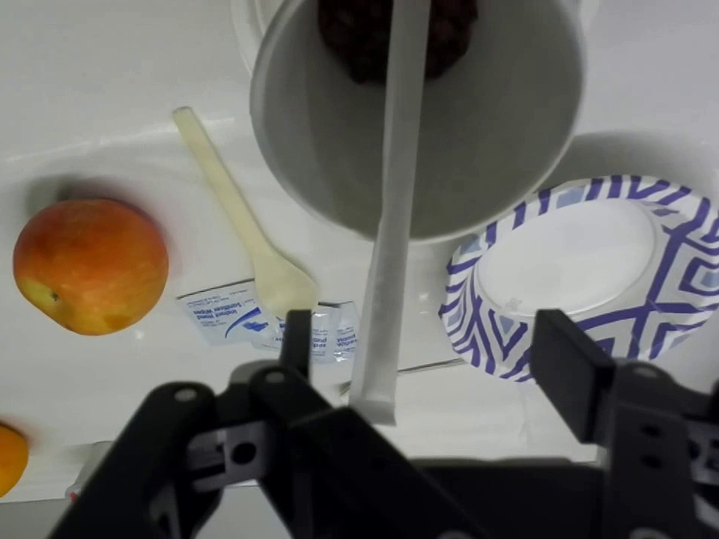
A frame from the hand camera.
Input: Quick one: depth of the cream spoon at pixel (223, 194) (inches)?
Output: around 11.4 in
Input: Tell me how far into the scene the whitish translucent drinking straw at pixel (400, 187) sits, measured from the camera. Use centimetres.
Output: around 16.7 cm
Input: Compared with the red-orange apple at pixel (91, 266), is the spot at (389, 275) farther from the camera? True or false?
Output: false
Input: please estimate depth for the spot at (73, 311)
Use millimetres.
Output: around 274 mm
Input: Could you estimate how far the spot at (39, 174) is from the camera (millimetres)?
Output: around 284 mm
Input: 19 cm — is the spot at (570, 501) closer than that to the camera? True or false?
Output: true
